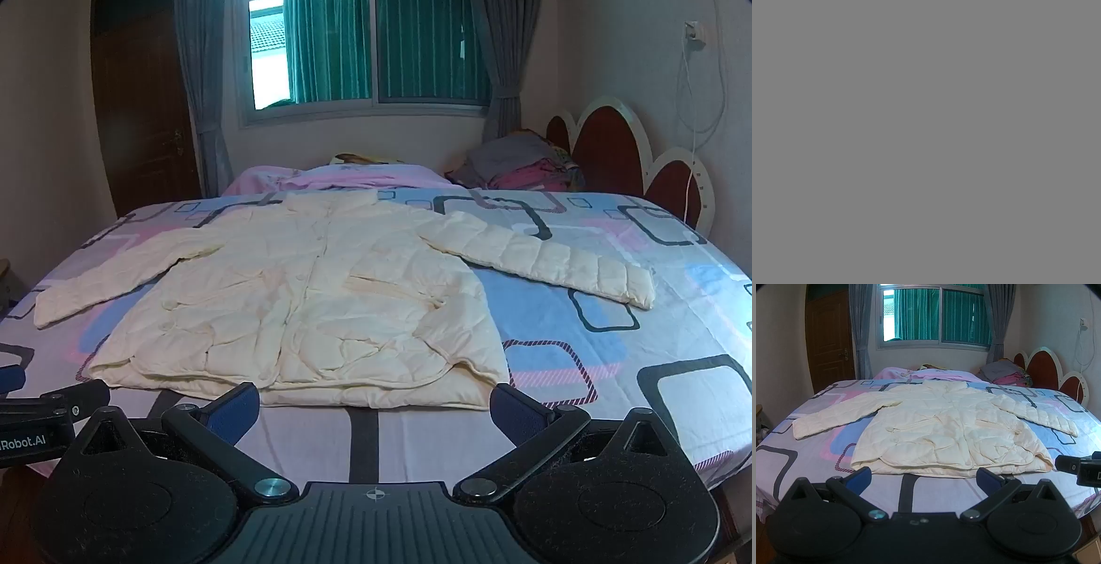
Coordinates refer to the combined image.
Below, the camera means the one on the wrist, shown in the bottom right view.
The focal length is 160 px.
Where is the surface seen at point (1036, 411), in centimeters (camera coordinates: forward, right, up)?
(61.6, 50.6, 9.3)

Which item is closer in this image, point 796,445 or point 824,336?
point 796,445

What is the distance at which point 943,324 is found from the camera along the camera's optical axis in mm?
1883

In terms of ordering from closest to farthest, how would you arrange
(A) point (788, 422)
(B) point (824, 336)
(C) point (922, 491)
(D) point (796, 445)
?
(C) point (922, 491) → (D) point (796, 445) → (A) point (788, 422) → (B) point (824, 336)

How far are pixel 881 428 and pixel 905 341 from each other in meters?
1.95

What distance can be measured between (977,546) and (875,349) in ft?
7.81

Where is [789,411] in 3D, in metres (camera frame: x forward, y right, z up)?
(1.730, -2.054, 0.310)

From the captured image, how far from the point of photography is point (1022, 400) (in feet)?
2.49

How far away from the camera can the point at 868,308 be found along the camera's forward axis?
5.141 feet

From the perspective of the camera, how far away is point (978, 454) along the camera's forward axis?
0.36 metres

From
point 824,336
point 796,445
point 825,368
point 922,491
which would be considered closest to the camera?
point 922,491

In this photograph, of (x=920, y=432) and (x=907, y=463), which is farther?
(x=920, y=432)

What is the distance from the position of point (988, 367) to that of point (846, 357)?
6.460ft

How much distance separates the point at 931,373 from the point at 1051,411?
0.84 m

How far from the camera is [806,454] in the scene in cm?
36.2

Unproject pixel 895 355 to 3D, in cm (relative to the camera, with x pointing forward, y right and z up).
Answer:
(203.5, -44.6, 105.6)

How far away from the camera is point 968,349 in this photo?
6.627 ft

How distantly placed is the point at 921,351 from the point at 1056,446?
204.1 centimetres

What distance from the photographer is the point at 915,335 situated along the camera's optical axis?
2081 mm

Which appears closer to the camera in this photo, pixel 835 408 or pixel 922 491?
pixel 922 491

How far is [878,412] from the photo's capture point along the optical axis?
1.737 feet

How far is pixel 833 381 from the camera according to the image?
210.8 centimetres

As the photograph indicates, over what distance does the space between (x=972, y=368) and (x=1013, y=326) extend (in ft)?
3.25
